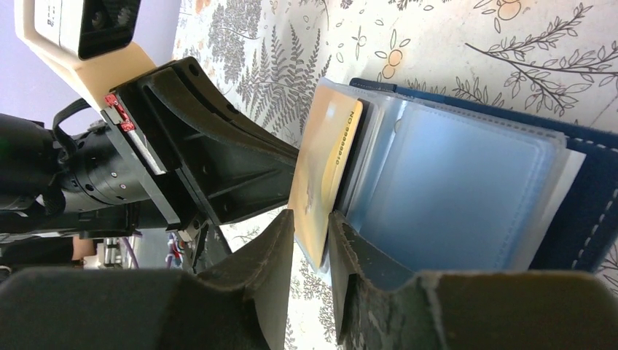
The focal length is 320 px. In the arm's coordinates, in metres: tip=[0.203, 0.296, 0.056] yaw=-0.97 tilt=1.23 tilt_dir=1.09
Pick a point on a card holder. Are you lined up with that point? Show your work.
Card holder: at (580, 236)
Going straight down, the gripper lands at: (322, 217)
Offset right in the picture ≈ 0.090 m
Offset up in the picture ≈ -0.007 m
Picture right, in the arm's axes = (cos(yaw), sin(yaw)) = (cos(-0.97), sin(-0.97)) = (0.565, -0.825)
Picture up, in the arm's axes = (-sin(yaw), cos(yaw)) = (0.825, 0.565)
Move = offset right * picture right + offset up * picture up = 0.090 * (0.565, -0.825) + (-0.007) * (0.825, 0.565) = (0.045, -0.078) m
New position = tip + move = (0.203, 0.296) + (0.045, -0.078) = (0.248, 0.218) m
Distance to move = sqrt(0.045^2 + (-0.078)^2) = 0.090 m
Lined up (within 0.02 m)? 0.090 >= 0.02, so no
